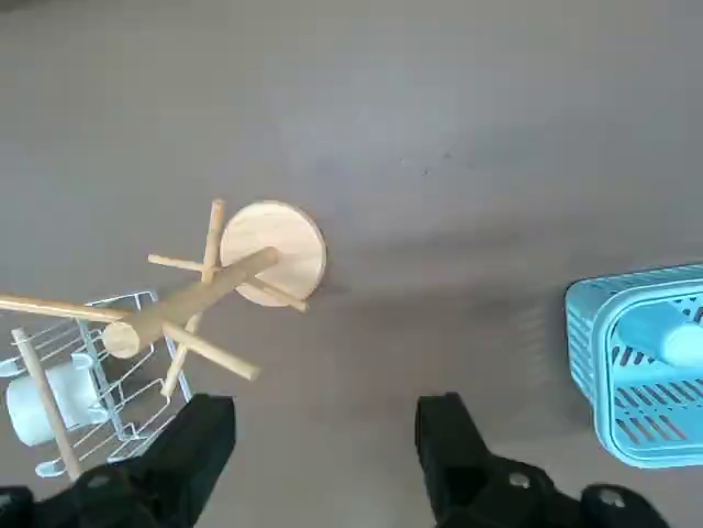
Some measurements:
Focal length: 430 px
Prompt: What's the range from the camera to the point at (370, 464)? In meters, please. Return JSON.
Response: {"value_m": 0.658}

Prompt: Give me the range from the camera to the rack at (275, 246). In meters, please. Return JSON.
Response: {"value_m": 0.586}

Prompt: What's the z-distance of the point at (137, 212) from the camera? In meters, please. Return JSON.
Response: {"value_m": 0.606}

Prompt: Guess how far the point at (319, 343) is from the lens. In meters, please. Return JSON.
Response: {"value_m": 0.623}

Prompt: camera to the point at (542, 204) distance pls
In meters, please. Return JSON.
Response: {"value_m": 0.556}

